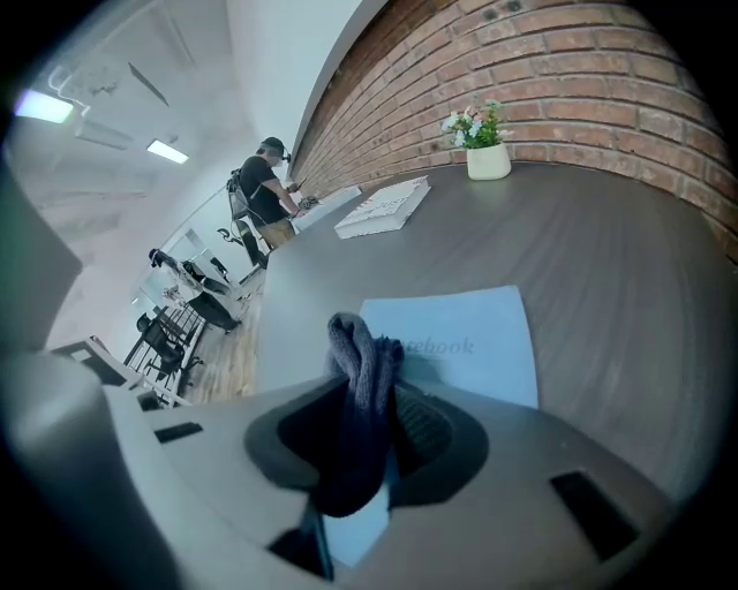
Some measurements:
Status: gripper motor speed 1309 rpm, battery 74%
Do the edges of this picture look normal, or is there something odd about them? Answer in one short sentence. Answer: The corners are dark and the view is curved, as with a fisheye lens.
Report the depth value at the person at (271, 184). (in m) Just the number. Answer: 1.116
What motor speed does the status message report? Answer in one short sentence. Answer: The reported gripper motor speed is 1309 rpm.
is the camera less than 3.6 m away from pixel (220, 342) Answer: yes
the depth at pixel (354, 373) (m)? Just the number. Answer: 0.088
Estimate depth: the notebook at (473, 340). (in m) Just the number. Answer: 0.113
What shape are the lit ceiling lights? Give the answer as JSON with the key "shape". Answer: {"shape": "rectangular"}
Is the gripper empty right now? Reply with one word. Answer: No
